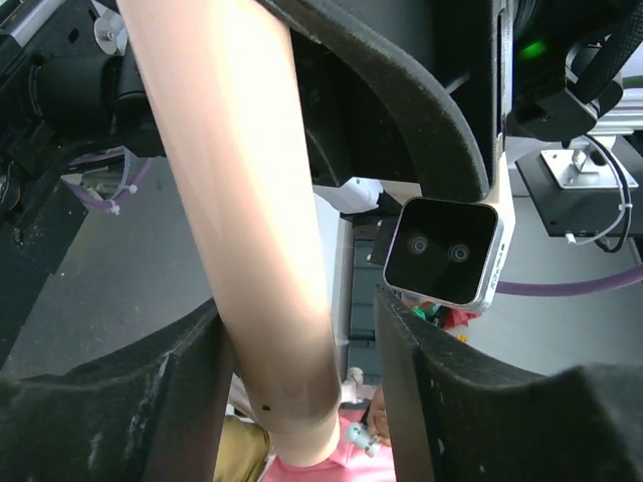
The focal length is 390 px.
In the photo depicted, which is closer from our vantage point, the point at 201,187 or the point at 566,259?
the point at 201,187

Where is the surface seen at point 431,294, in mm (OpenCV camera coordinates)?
(44, 20, 161)

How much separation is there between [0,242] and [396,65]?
298 mm

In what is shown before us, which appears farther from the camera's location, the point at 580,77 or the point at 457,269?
the point at 580,77

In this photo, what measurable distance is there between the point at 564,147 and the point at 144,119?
0.634m

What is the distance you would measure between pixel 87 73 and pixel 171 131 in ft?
0.811

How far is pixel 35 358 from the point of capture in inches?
11.72

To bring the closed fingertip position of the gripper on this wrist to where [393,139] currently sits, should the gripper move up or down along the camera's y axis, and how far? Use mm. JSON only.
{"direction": "up", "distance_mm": 57}

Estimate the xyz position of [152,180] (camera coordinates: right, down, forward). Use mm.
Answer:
(-198, -75, 450)

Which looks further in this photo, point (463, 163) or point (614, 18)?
point (614, 18)

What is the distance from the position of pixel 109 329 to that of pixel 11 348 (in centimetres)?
10.7

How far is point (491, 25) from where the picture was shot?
0.097 metres

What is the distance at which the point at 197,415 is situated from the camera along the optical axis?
0.096m

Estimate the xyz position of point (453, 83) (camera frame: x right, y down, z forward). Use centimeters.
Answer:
(3.4, -4.3, 10.3)

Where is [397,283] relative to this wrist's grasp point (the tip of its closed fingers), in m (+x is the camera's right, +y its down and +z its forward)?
(0.038, -0.002, 0.021)

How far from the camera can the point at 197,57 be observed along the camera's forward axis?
0.073m

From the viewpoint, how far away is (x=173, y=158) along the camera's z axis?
86 mm

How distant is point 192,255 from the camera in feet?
1.841

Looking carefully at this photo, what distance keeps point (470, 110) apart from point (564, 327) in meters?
2.769

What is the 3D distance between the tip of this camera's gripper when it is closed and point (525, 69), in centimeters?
16.6

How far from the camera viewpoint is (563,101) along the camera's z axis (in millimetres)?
195

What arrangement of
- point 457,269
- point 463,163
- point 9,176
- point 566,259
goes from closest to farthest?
1. point 463,163
2. point 457,269
3. point 9,176
4. point 566,259

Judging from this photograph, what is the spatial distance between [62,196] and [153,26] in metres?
0.304

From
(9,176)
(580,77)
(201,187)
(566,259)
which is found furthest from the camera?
(566,259)

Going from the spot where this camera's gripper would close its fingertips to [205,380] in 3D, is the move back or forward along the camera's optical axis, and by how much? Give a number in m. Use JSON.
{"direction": "back", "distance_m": 0.046}

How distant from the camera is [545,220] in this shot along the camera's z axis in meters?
0.596

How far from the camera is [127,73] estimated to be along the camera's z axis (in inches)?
9.87
